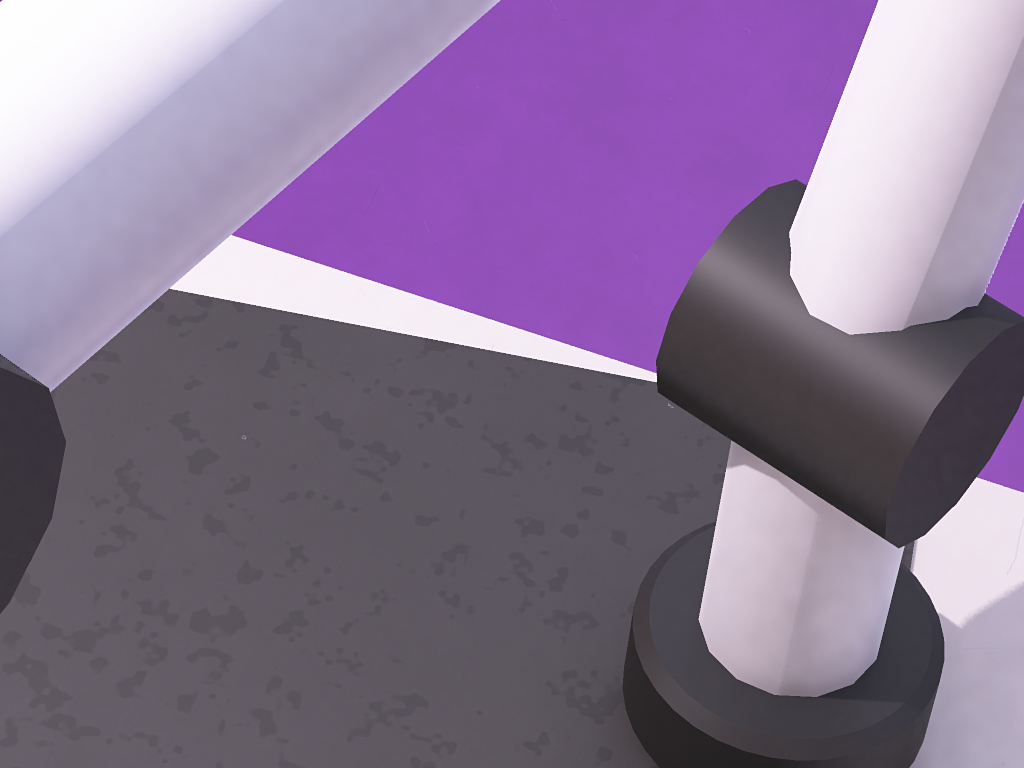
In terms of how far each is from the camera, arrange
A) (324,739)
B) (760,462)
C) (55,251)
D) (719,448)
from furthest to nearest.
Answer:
(719,448) → (324,739) → (760,462) → (55,251)

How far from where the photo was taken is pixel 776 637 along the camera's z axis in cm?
89.8

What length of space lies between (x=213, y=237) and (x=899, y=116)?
0.308 meters

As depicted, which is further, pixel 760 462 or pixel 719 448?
pixel 719 448

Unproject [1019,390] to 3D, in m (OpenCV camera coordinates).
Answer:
(0.125, 0.002, 0.860)

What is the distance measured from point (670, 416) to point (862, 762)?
150 millimetres

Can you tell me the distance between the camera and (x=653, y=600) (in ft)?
3.061

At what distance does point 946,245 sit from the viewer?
810 millimetres

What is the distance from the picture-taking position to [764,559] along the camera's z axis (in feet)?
2.887

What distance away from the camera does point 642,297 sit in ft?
7.021

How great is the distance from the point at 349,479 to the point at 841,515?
189 mm

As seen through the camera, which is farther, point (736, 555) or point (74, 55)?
point (736, 555)

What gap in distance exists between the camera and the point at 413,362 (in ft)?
3.387

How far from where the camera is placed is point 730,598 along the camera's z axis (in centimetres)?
90.1

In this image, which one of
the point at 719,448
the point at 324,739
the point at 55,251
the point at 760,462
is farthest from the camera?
the point at 719,448

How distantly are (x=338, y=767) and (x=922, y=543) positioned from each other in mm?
188

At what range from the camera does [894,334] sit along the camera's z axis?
0.821 meters

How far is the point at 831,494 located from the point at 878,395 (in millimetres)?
32

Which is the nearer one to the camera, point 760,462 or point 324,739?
point 760,462

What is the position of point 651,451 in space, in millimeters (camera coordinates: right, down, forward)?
(41, 20, 1016)

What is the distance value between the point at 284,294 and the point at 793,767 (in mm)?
237

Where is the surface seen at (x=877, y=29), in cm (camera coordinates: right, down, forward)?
(8.4, -8.2, 80.3)

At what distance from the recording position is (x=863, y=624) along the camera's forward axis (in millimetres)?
899
